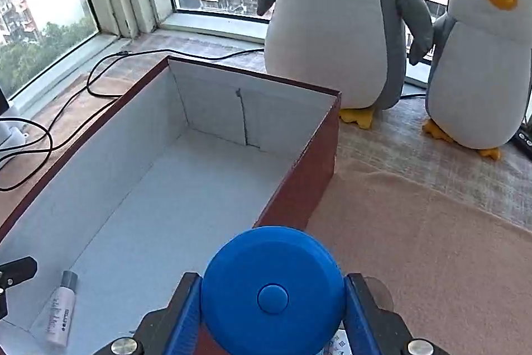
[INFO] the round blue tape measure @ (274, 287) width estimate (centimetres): 4.8
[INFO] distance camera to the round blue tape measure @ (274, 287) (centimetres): 10.7
